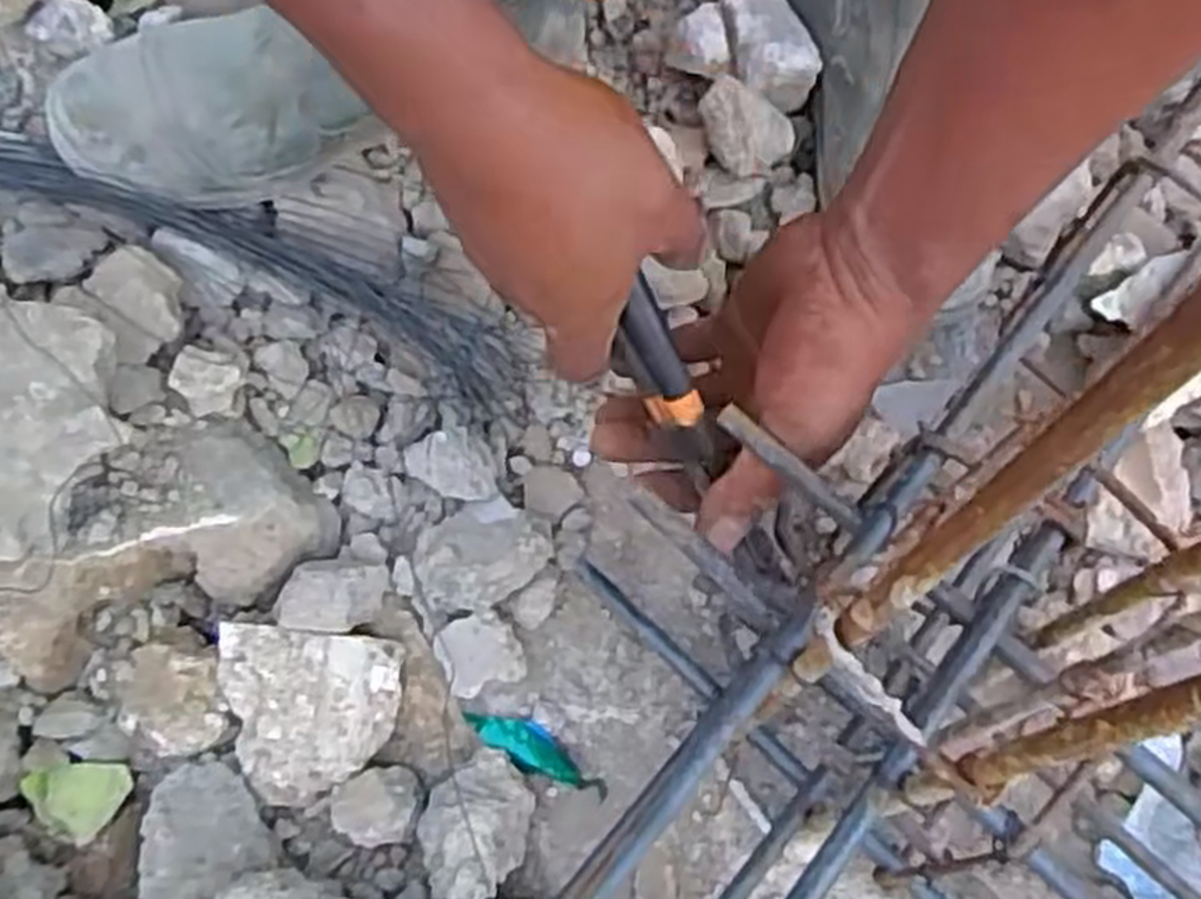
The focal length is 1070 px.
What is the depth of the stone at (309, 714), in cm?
49.0
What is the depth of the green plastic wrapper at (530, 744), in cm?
49.5
